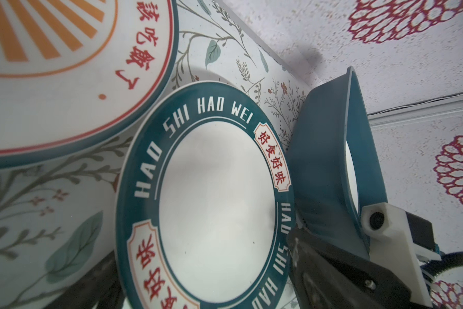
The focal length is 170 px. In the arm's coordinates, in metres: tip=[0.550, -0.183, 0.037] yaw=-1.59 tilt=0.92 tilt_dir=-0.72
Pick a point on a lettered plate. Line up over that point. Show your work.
Lettered plate: pixel (205, 222)
Going straight down, the gripper lands at: (185, 242)
Error right in the image ≈ 0.017 m
Error up in the image ≈ 0.010 m
Image right, in the arm's axes = (cos(yaw), sin(yaw)) = (cos(-1.59), sin(-1.59)) = (-0.019, -1.000)
Image up, in the arm's axes = (-sin(yaw), cos(yaw)) = (1.000, -0.019)
Move = error right * image right + error up * image up = 0.017 * (-0.019, -1.000) + 0.010 * (1.000, -0.019) = (0.010, -0.017) m
Target = tip + move = (0.550, -0.183) + (0.010, -0.017) = (0.560, -0.200) m
Length of the move = sqrt(0.010^2 + (-0.017)^2) = 0.01972 m
Lined up already (within 0.02 m)? 0.01972 < 0.02, so yes
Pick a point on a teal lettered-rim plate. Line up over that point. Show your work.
Teal lettered-rim plate: pixel (140, 255)
Going straight down, the gripper lands at: (185, 242)
Error right in the image ≈ -0.032 m
Error up in the image ≈ 0.001 m
Image right, in the arm's axes = (cos(yaw), sin(yaw)) = (cos(-1.59), sin(-1.59)) = (-0.019, -1.000)
Image up, in the arm's axes = (-sin(yaw), cos(yaw)) = (1.000, -0.019)
Move = error right * image right + error up * image up = -0.032 * (-0.019, -1.000) + 0.001 * (1.000, -0.019) = (0.002, 0.032) m
Target = tip + move = (0.550, -0.183) + (0.002, 0.032) = (0.552, -0.151) m
Length of the move = sqrt(0.002^2 + 0.032^2) = 0.032 m
Lined up already (within 0.02 m)? 0.032 >= 0.02, so no
